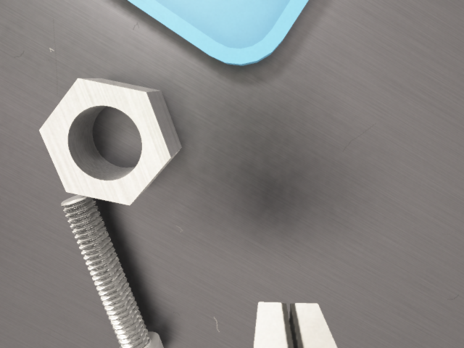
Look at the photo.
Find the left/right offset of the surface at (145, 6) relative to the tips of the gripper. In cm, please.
4.4 left
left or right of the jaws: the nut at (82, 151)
left
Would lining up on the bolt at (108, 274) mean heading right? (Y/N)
N
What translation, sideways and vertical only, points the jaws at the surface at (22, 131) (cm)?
9.8 left, 4.8 up
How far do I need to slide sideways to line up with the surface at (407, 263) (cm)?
5.2 right
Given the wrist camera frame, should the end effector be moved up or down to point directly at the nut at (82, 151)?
up
